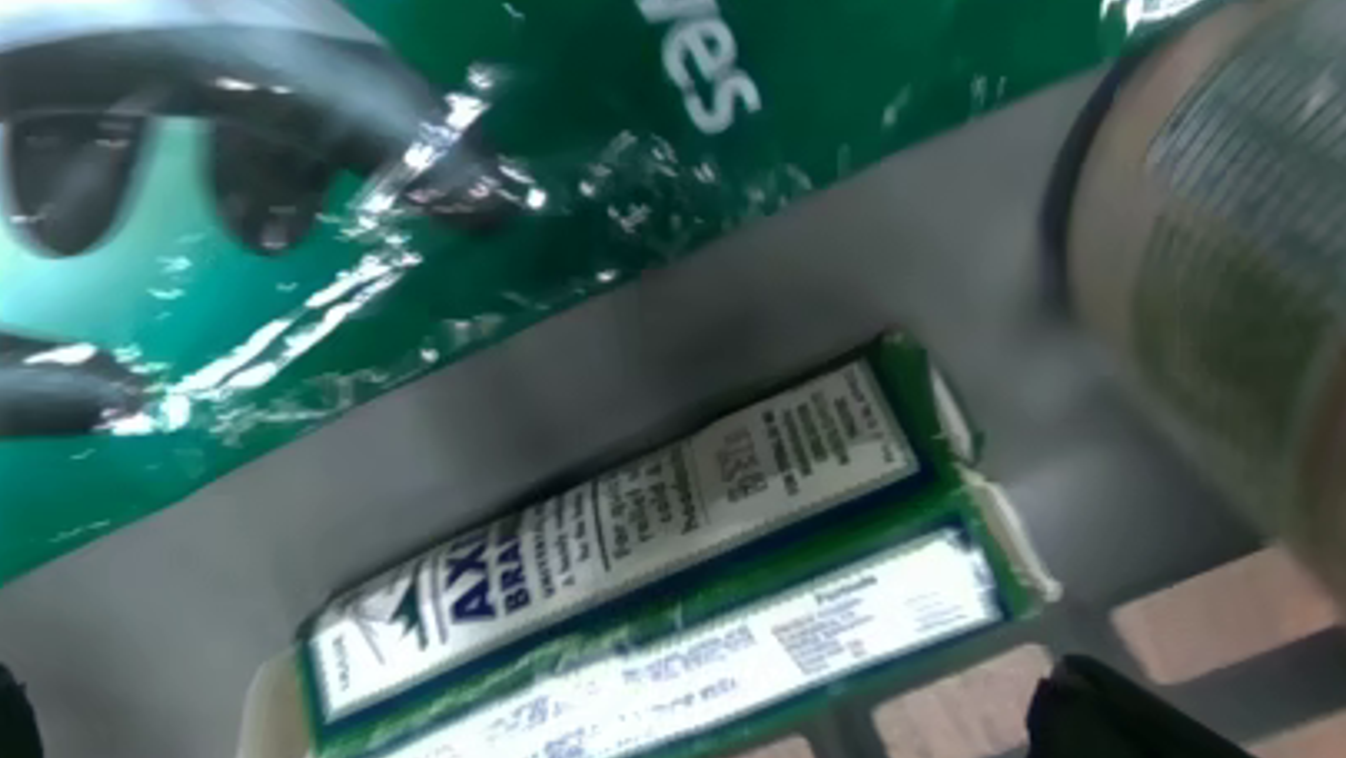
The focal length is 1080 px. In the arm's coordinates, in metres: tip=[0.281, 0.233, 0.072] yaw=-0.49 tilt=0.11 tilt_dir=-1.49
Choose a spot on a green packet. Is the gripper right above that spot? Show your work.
Green packet: at (649, 616)
Where the gripper would land: (508, 397)
Error right in the image ≈ 0.017 m
Error up in the image ≈ -0.016 m
Image right, in the arm's axes = (cos(yaw), sin(yaw)) = (cos(-0.49), sin(-0.49)) = (0.882, -0.471)
Image up, in the arm's axes = (-sin(yaw), cos(yaw)) = (0.471, 0.882)
Move = error right × image right + error up × image up = 0.017 × (0.882, -0.471) + (-0.016) × (0.471, 0.882) = (0.007, -0.022) m
Goal = tip + move = (0.281, 0.233) + (0.007, -0.022) = (0.288, 0.211) m
Length of the move = √(0.007² + (-0.022)²) = 0.023 m
Lined up (within 0.02 m)? 0.023 ≥ 0.02, so no
